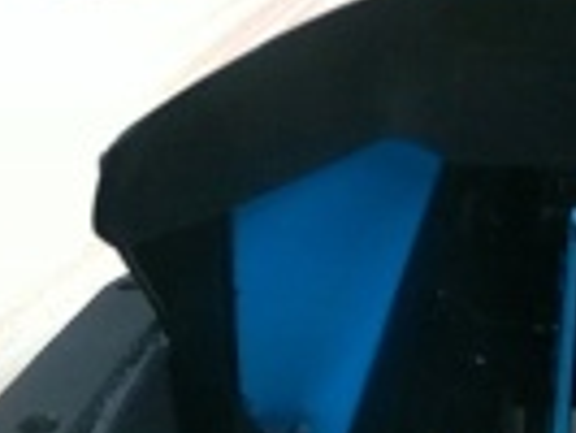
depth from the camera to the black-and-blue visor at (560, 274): 8 centimetres
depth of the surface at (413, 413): 8 centimetres
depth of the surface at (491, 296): 8 centimetres
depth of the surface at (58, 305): 28 centimetres
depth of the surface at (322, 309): 8 centimetres
